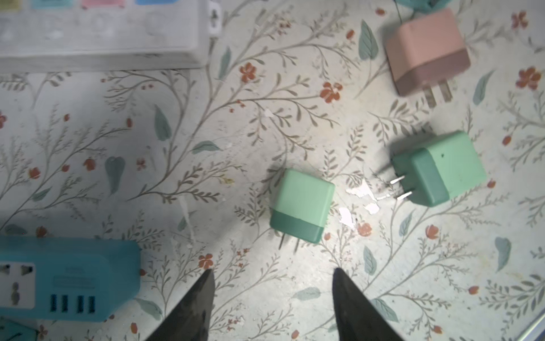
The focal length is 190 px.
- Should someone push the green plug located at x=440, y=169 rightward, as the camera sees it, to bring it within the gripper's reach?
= no
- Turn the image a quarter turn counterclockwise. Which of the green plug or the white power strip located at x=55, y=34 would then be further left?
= the white power strip
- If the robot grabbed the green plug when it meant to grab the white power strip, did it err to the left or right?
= right
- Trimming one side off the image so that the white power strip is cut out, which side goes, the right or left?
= left
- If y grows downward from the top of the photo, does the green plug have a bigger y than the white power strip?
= yes
